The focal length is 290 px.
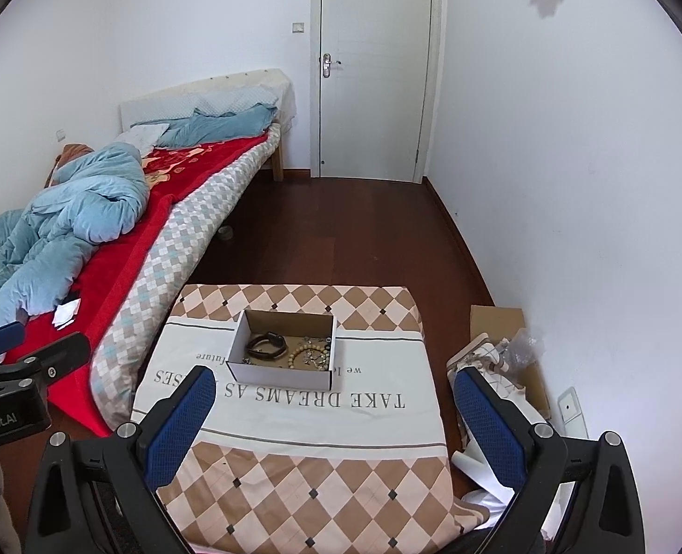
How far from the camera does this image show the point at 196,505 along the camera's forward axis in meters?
0.295

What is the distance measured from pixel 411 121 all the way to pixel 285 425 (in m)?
2.193

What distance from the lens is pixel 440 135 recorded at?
1.822 meters

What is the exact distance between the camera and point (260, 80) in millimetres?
1663

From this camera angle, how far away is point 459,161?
1.547m

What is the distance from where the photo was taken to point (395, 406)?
1.505 feet

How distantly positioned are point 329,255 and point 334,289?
33.17 inches

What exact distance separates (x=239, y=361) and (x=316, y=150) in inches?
79.37

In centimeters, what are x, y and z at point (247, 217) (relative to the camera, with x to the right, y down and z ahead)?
(-60.3, -38.9, 177.5)

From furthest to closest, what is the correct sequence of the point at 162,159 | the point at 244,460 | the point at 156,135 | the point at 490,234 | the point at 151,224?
the point at 156,135 → the point at 162,159 → the point at 490,234 → the point at 151,224 → the point at 244,460

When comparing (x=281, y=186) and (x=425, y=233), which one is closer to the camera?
(x=425, y=233)

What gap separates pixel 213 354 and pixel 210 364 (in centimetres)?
2.4

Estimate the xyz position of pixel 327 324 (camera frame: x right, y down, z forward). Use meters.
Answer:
(-0.026, 0.089, 0.537)

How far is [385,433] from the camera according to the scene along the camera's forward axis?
421mm

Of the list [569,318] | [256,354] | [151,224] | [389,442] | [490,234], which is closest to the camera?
[389,442]

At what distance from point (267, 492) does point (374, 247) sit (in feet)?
4.474

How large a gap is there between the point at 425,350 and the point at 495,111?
1.187 m

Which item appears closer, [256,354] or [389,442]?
[389,442]

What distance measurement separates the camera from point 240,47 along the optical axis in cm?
151.3

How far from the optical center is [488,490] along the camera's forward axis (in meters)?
0.525

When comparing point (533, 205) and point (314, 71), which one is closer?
point (533, 205)

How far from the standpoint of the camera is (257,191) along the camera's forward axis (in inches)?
82.03

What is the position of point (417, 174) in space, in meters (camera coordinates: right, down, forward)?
(0.644, -0.865, 2.253)
